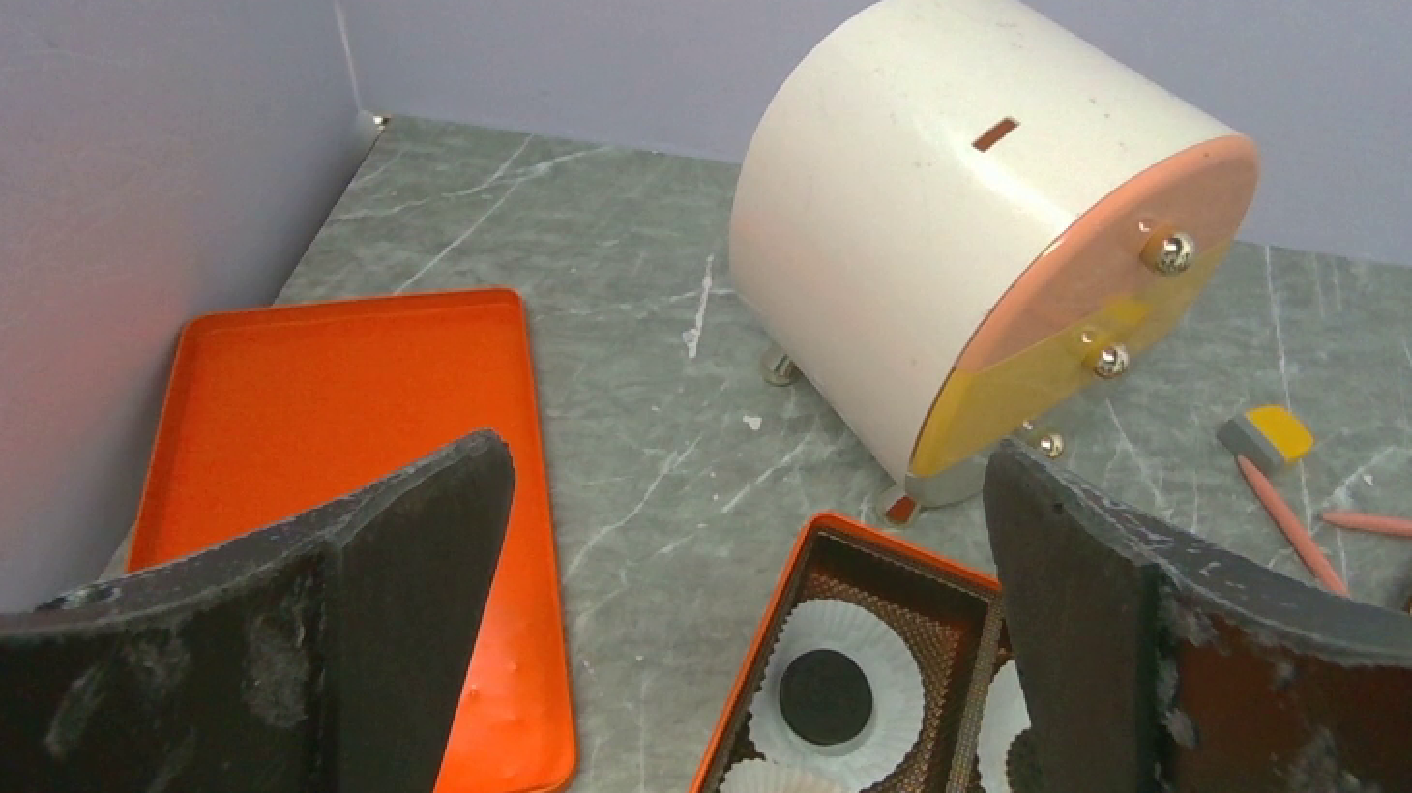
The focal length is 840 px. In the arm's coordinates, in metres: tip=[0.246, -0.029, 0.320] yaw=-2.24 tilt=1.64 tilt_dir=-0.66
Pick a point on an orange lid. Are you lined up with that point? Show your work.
Orange lid: pixel (322, 391)
Where the gripper would land if lowered vertically: below the picture
Gap right in the picture ≈ -0.227 m
Gap up in the picture ≈ 0.234 m
Picture right, in the arm's axes = (cos(yaw), sin(yaw)) = (cos(-2.24), sin(-2.24)) = (-0.620, -0.784)
Picture up, in the arm's axes = (-sin(yaw), cos(yaw)) = (0.784, -0.620)
Move = gap right · picture right + gap up · picture up = -0.227 · (-0.620, -0.784) + 0.234 · (0.784, -0.620) = (0.324, 0.033) m
New position = tip + move = (0.246, -0.029) + (0.324, 0.033) = (0.570, 0.004) m
Length of the move = √(0.324² + 0.033²) = 0.326 m
Lined up (within 0.02 m)? 0.326 ≥ 0.02, so no
